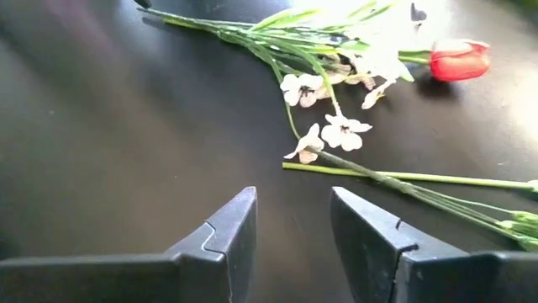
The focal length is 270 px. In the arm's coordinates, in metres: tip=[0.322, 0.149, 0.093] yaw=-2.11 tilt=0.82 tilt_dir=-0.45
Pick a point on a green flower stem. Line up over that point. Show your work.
Green flower stem: at (406, 176)
Where the gripper would land: (301, 239)
Error right in the picture ≈ 0.085 m
Error up in the picture ≈ 0.047 m
Picture right, in the arm's axes = (cos(yaw), sin(yaw)) = (cos(-2.11), sin(-2.11)) = (-0.513, -0.858)
Picture up, in the arm's axes = (-sin(yaw), cos(yaw)) = (0.858, -0.513)
Move = error right * picture right + error up * picture up = 0.085 * (-0.513, -0.858) + 0.047 * (0.858, -0.513) = (-0.003, -0.097) m
Target = tip + move = (0.322, 0.149) + (-0.003, -0.097) = (0.319, 0.052) m
Distance to move = sqrt((-0.003)^2 + (-0.097)^2) = 0.097 m
Lined up before the move (within 0.02 m)? 0.097 >= 0.02, so no
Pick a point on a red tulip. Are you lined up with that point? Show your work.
Red tulip: at (458, 58)
Where the gripper would land: (301, 239)
Error right in the picture ≈ 0.141 m
Error up in the picture ≈ 0.144 m
Picture right, in the arm's axes = (cos(yaw), sin(yaw)) = (cos(-2.11), sin(-2.11)) = (-0.513, -0.858)
Picture up, in the arm's axes = (-sin(yaw), cos(yaw)) = (0.858, -0.513)
Move = error right * picture right + error up * picture up = 0.141 * (-0.513, -0.858) + 0.144 * (0.858, -0.513) = (0.051, -0.195) m
Target = tip + move = (0.322, 0.149) + (0.051, -0.195) = (0.373, -0.046) m
Distance to move = sqrt(0.051^2 + (-0.195)^2) = 0.202 m
Lined up (within 0.02 m)? 0.202 >= 0.02, so no
